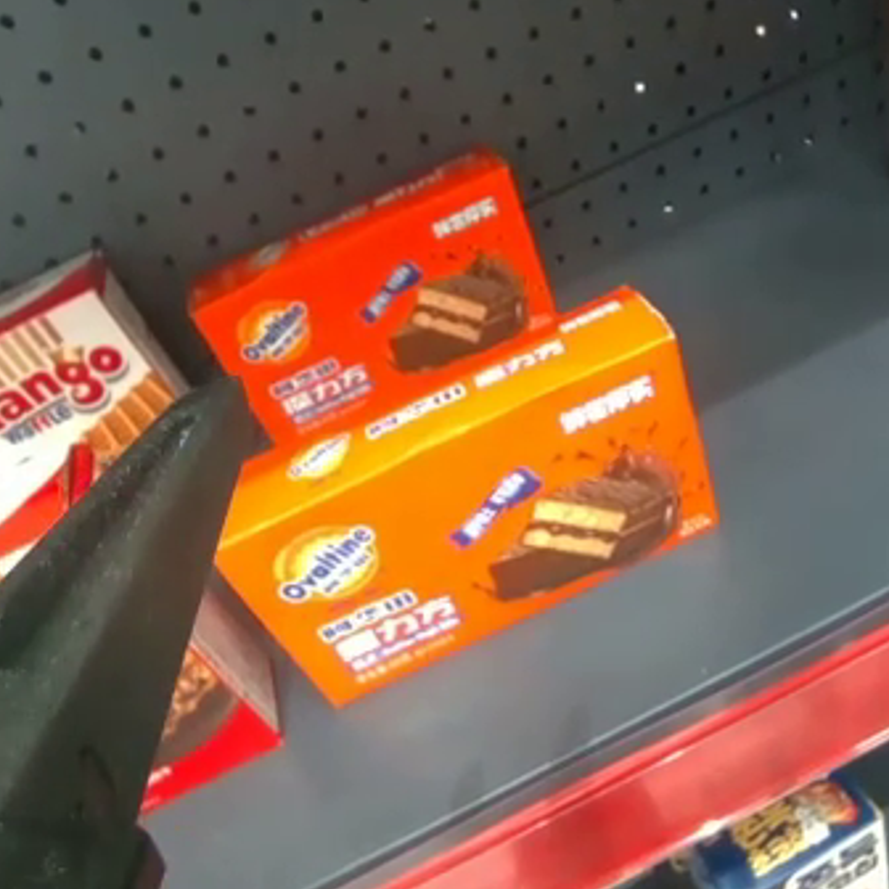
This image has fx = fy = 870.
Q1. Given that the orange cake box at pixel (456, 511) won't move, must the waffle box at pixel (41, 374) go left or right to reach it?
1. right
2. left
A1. 1

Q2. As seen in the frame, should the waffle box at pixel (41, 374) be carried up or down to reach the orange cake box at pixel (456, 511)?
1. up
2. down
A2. 2

